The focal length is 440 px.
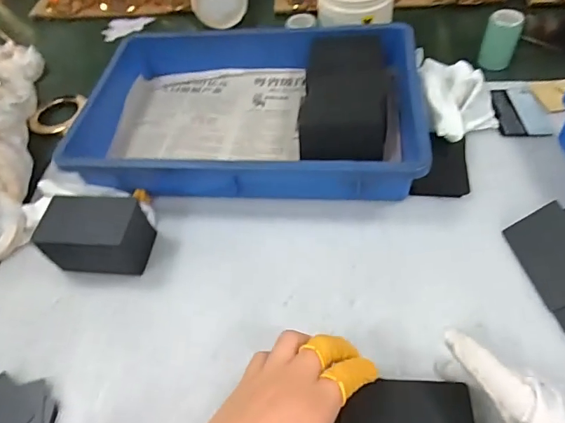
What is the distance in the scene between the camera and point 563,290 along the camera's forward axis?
358 millimetres

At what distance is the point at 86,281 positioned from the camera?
41.1 cm

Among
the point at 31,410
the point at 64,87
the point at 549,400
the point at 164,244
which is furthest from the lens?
the point at 64,87

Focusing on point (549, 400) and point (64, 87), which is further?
point (64, 87)

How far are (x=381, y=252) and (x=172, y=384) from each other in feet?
0.714

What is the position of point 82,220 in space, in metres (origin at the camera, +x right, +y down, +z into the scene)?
(-0.178, 0.008, 0.389)

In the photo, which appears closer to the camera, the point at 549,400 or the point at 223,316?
the point at 549,400

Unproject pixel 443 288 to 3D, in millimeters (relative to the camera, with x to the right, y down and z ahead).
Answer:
(141, 68, 382)

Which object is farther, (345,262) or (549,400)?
(345,262)

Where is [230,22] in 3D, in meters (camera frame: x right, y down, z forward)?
(-0.078, -0.287, 0.663)

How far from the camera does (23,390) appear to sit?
1.147 ft

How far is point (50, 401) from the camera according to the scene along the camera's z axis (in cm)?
34.6

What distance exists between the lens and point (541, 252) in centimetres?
38.0

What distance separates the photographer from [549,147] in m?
0.467

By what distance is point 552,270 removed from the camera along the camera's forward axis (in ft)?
1.210

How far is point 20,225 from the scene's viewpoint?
0.443 metres

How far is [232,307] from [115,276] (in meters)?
0.121

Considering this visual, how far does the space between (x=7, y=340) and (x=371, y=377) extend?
0.310m

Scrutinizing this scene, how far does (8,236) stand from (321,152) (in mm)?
330

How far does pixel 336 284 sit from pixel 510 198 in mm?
195

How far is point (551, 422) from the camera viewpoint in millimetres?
239

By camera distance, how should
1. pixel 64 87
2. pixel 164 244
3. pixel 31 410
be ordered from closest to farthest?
pixel 31 410 → pixel 164 244 → pixel 64 87

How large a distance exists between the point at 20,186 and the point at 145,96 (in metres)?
0.189
